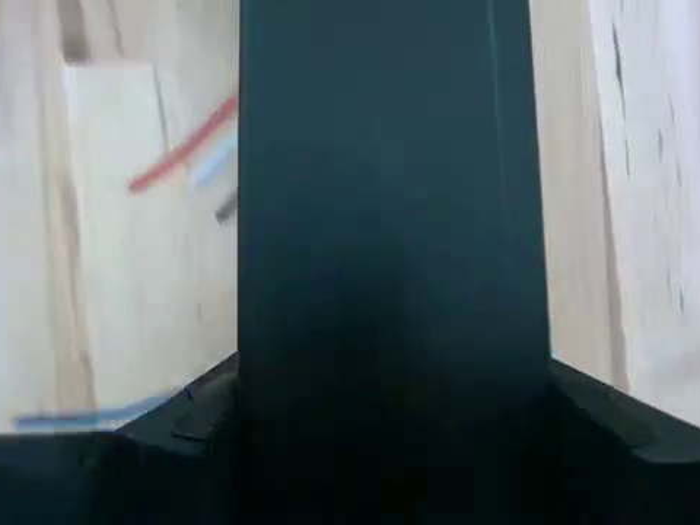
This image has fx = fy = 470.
The 3D distance between pixel x=165, y=45 and the flat black cover bar @ x=391, y=219 comes to 15 cm.
Of the two, pixel x=575, y=114 and the flat black cover bar @ x=391, y=219, the one nearest the camera is the flat black cover bar @ x=391, y=219.
The actual distance between pixel x=12, y=255 and pixel x=575, y=114 is close to 23 cm.
Measured from the camera, pixel x=12, y=255 is 17 cm away.
